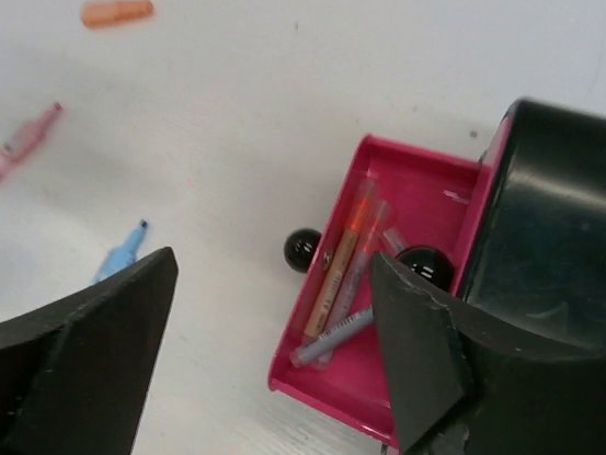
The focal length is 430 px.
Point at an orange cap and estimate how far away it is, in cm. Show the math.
Location: (116, 12)
Endpoints: (80, 16), (153, 8)
Apparent size = √((153 − 80)² + (16 − 8)²) = 73 px
True size ≈ 8.6 cm
Depth = focal length × true size ÷ apparent size = 430 × 8.6 ÷ 73 = 50.7 cm
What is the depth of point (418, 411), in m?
0.10
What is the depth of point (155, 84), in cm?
45.2
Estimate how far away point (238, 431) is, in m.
0.34
